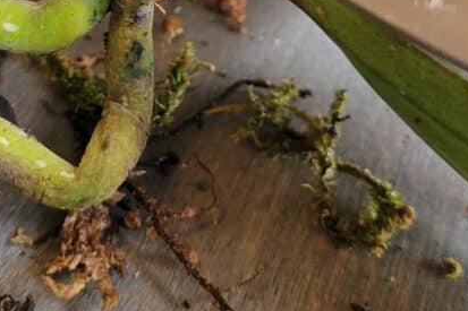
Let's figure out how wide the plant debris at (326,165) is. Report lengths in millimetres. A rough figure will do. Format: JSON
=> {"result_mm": 8}
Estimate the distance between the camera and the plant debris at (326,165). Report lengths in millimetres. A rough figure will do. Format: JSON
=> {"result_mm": 128}
